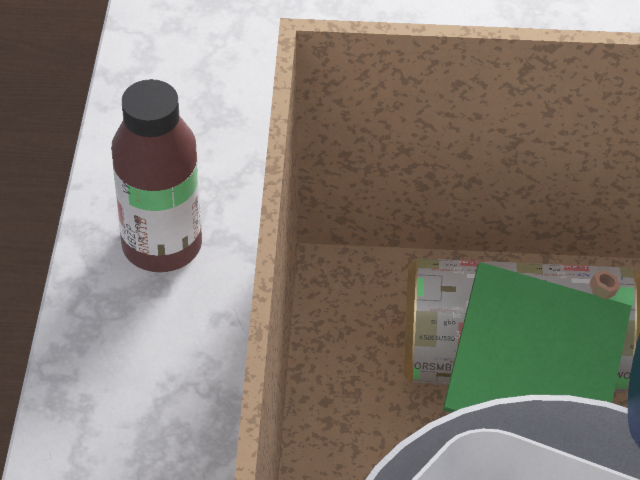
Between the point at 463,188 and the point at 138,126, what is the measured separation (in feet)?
0.596

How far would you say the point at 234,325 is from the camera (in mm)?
1192

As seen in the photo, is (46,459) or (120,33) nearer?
(46,459)

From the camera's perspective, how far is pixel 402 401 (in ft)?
3.792

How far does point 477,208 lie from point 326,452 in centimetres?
16.4

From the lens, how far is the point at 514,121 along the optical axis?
114.1 cm

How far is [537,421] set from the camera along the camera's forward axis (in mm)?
1027

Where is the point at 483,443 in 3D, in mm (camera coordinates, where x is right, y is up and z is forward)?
(75, -94, 999)

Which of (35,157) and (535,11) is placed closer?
(535,11)

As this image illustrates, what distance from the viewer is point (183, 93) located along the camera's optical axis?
1.306 m

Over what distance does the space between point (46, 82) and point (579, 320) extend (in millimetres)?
1327

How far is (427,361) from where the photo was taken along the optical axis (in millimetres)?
1122

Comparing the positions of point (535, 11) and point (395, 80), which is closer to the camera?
point (395, 80)

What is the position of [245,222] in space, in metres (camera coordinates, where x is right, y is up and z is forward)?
(-0.043, 0.010, 1.240)

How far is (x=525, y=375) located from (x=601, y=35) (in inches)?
6.92

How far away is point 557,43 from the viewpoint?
109.5cm

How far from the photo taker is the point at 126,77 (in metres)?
1.315
